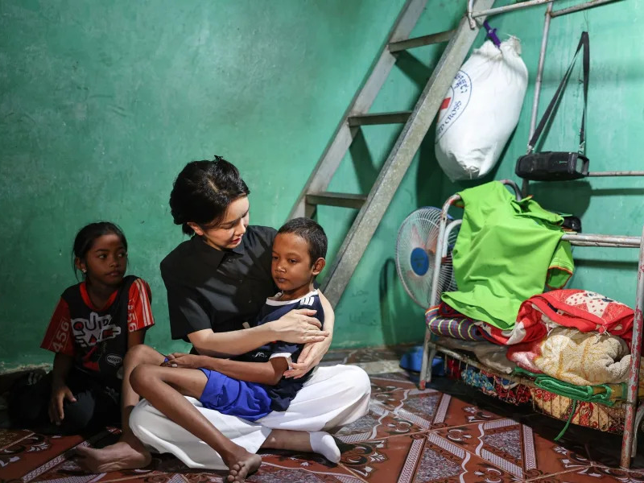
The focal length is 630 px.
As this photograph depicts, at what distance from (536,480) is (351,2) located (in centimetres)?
278

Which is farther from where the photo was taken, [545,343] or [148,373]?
[545,343]

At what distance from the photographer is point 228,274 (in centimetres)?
221

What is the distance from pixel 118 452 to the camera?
80.5 inches

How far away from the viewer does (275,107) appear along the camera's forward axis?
11.6 ft

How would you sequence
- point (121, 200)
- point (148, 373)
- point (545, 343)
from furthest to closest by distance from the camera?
point (121, 200), point (545, 343), point (148, 373)

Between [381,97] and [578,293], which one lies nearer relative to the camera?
[578,293]

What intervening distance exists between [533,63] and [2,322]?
10.1ft

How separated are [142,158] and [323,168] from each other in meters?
1.00

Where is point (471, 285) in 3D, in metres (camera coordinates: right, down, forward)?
(0.71, 0.21, 2.96)

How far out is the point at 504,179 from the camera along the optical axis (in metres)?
3.72

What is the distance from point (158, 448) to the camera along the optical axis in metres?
2.11

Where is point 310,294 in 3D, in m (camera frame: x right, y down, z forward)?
(-0.04, 0.18, 2.19)

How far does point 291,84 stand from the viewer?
357 centimetres

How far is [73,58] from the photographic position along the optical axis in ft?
9.91

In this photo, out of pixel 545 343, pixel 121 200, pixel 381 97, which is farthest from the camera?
pixel 381 97

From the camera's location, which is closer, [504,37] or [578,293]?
[578,293]

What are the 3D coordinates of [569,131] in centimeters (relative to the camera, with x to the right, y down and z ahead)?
(130, -58, 327)

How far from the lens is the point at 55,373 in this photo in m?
2.52

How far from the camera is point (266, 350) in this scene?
7.09 ft

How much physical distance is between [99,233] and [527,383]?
6.07 ft

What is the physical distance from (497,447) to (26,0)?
282cm

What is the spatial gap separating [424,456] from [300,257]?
2.90ft
